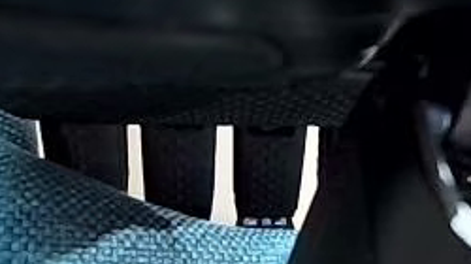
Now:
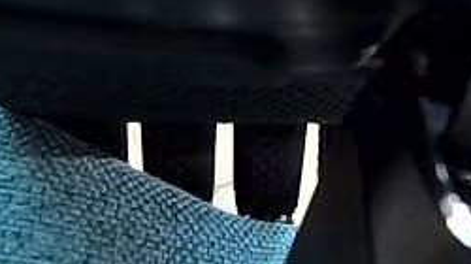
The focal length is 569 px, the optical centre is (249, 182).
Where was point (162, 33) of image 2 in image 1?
on the gripper
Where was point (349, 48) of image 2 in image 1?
on the gripper
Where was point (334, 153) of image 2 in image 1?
on the gripper
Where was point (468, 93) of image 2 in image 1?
on the gripper
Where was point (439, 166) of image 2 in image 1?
on the gripper
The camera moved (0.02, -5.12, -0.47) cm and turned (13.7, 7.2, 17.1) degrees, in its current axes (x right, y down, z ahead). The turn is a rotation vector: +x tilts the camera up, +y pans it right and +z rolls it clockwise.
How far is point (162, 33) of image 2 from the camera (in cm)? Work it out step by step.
Same point in image 1: it moves with the camera, so can't triangulate
Estimated depth ≈ 6.1 cm
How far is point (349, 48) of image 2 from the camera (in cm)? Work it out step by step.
Same point in image 1: it moves with the camera, so can't triangulate
Estimated depth ≈ 6.3 cm
